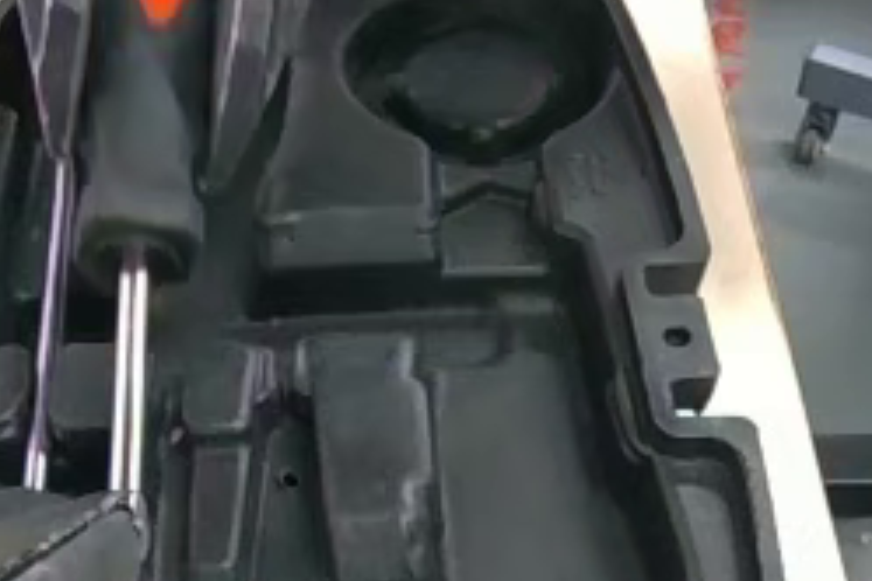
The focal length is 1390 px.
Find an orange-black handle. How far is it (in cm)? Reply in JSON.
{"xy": [152, 29], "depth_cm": 24.9}
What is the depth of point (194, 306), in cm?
26.3
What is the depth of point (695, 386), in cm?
24.3
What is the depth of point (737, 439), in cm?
23.5
